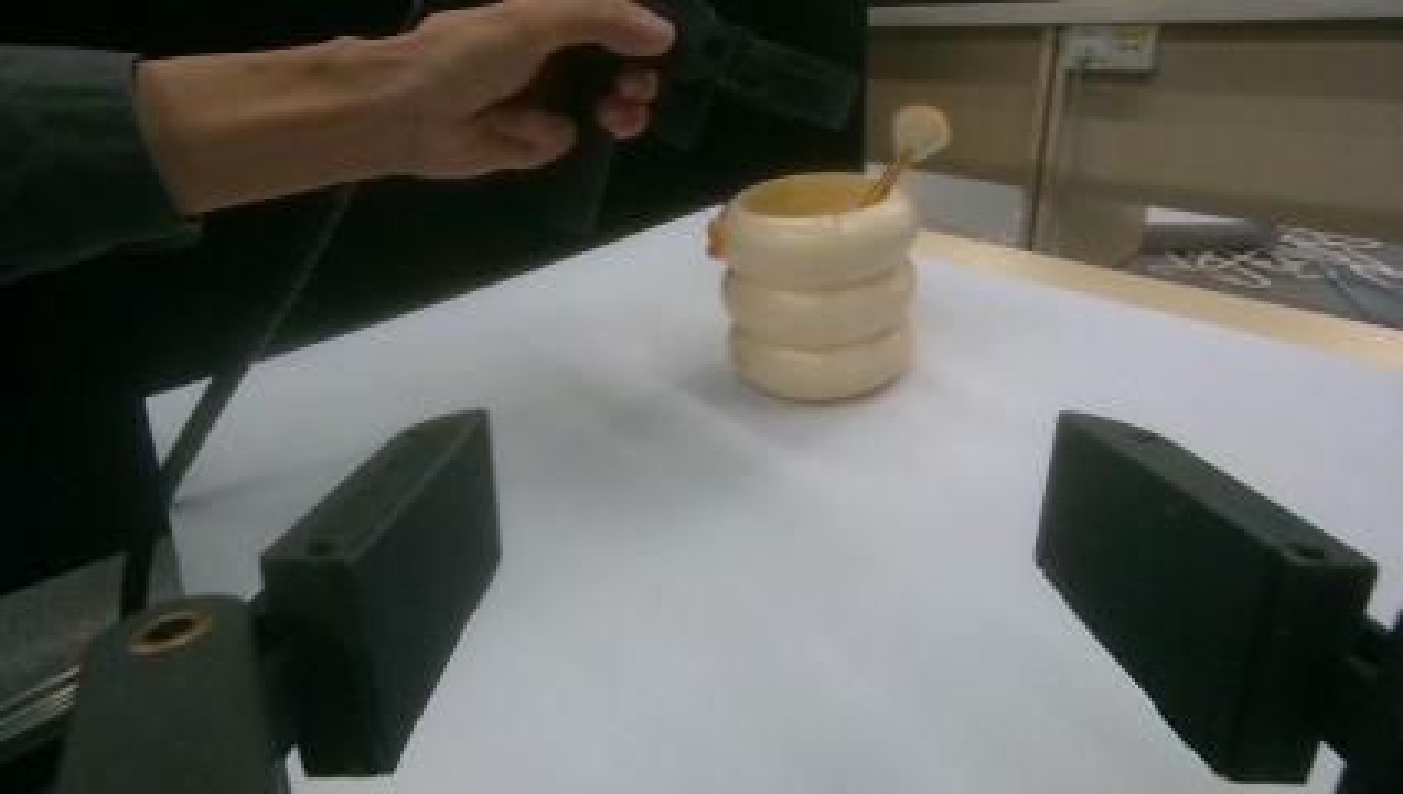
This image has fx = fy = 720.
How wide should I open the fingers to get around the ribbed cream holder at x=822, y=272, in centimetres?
9.6 centimetres
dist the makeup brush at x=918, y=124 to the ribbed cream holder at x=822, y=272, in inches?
4.1 inches
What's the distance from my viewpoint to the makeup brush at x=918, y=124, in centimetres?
37.3 centimetres
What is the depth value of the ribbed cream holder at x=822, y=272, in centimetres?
34.0 centimetres
